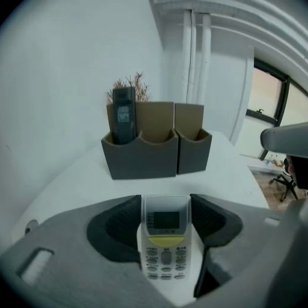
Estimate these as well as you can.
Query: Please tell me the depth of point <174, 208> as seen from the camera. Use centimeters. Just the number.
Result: 9.3
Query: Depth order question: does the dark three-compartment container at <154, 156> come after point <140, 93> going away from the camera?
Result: Nope
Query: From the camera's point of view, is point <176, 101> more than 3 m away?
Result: Nope
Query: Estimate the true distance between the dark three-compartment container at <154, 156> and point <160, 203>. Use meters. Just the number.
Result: 0.110
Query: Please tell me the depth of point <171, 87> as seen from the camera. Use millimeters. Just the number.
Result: 980
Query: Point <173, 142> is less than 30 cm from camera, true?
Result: Yep
